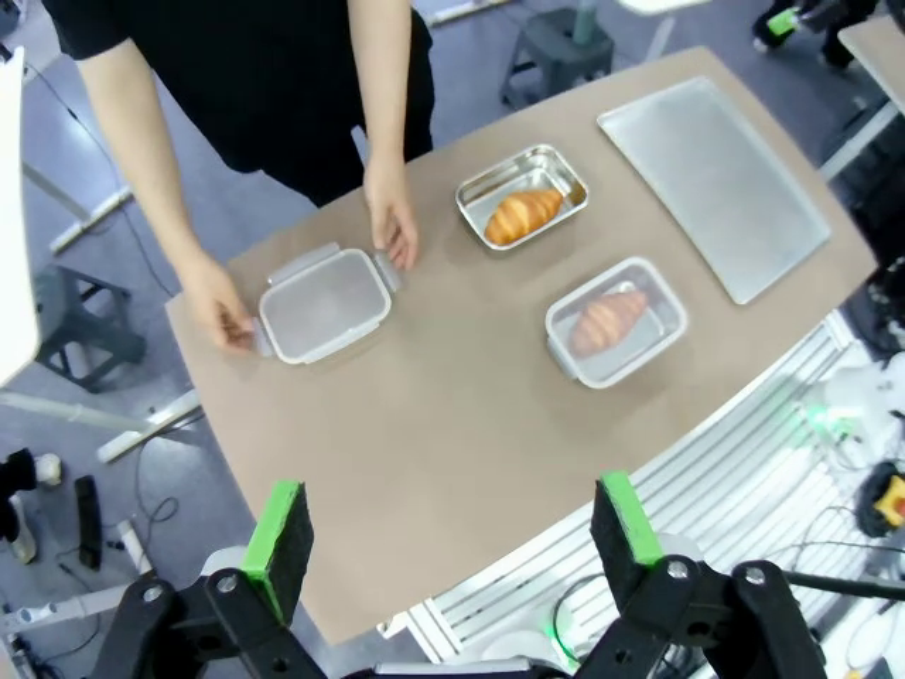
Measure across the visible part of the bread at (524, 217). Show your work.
Real span: about 6.5 cm
Opposite edges: (511, 193), (532, 231)
Span in pixels = sqrt((532 - 511)^2 + (231 - 193)^2) = 43 px
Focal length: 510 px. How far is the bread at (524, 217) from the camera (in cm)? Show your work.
Distance = focal length * real span / span in pixels = 510 * 6.5 / 43 = 77.1 cm
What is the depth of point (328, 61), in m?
0.674
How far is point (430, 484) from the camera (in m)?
0.689
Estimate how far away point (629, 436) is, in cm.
70.0
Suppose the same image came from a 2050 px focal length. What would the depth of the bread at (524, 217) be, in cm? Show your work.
Distance = focal length * real span / span in pixels = 2050 * 6.5 / 43 = 309.9 cm
